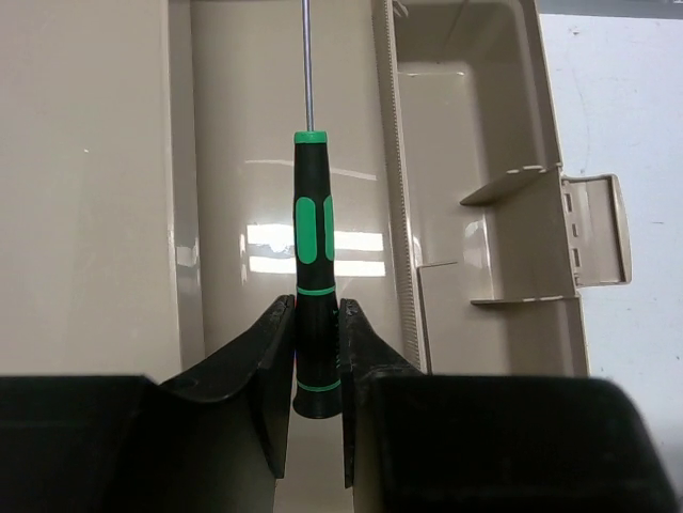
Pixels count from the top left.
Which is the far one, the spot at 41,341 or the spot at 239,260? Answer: spot at 239,260
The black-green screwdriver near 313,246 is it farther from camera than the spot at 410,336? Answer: nope
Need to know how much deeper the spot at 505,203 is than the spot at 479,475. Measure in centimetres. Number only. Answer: 37.0
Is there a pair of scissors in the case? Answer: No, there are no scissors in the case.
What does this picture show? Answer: A black gripper holds a screwdriver with a black and green handle over a beige plastic case with compartments, which sits on a pale surface.
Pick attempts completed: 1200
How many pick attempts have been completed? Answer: 1200 pick attempts have been completed.
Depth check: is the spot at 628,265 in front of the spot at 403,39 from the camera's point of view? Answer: yep
